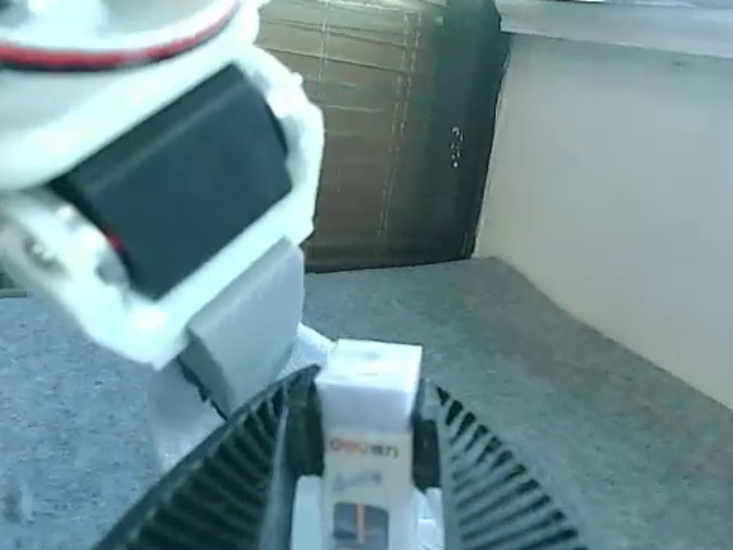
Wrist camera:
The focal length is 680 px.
Query: What's the depth of the small white eraser at [365, 481] in this frame?
Result: Approximately 122 mm.
Query: What's the depth of the spot at pixel [726, 157] in this frame?
Result: Approximately 476 mm.
Query: What's the depth of the spot at pixel [648, 546] in this frame?
Result: Approximately 339 mm.
